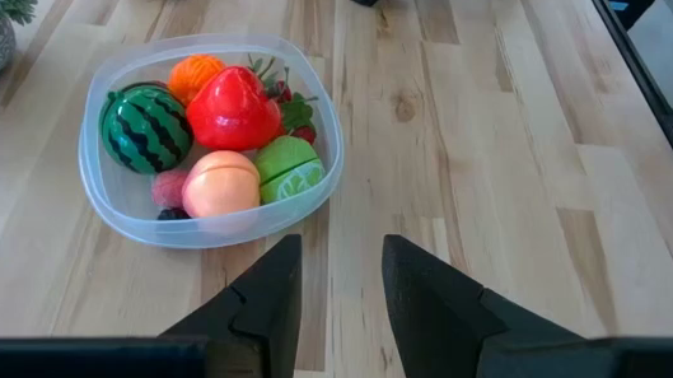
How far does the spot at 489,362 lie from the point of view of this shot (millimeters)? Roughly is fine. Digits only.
58
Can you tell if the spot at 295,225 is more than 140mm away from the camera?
yes
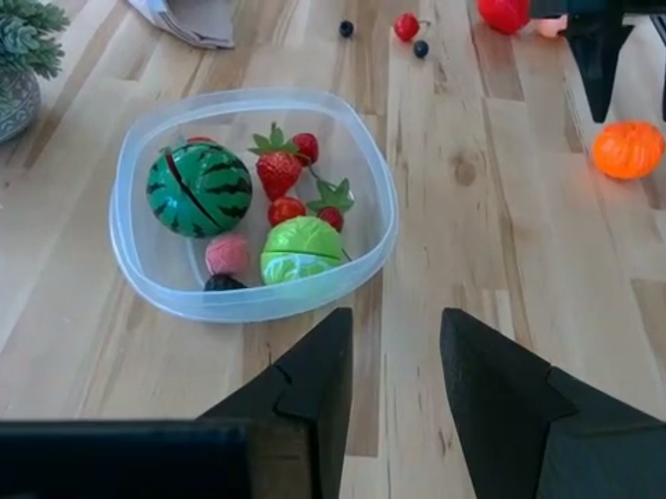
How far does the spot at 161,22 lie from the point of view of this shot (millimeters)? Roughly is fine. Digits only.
429
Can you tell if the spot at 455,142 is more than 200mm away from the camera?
yes
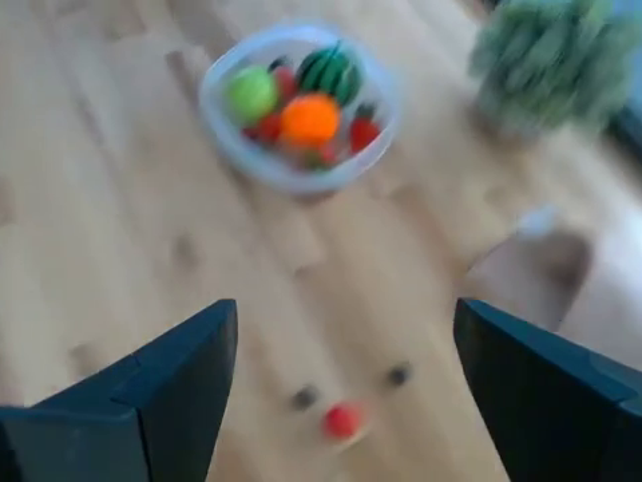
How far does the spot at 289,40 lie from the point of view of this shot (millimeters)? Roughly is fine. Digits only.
448
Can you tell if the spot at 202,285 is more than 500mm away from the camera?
no
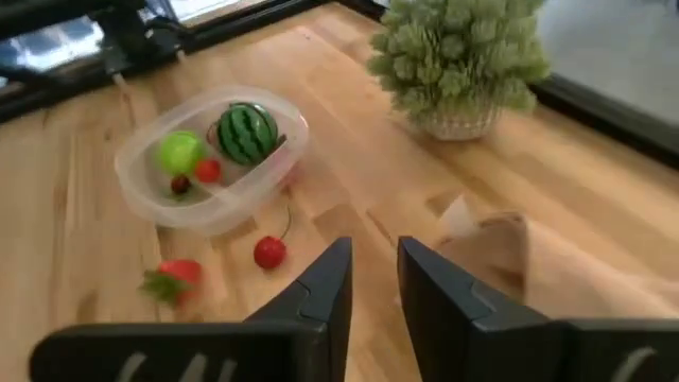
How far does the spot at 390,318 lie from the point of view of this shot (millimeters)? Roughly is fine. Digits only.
242
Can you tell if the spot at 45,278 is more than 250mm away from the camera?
yes
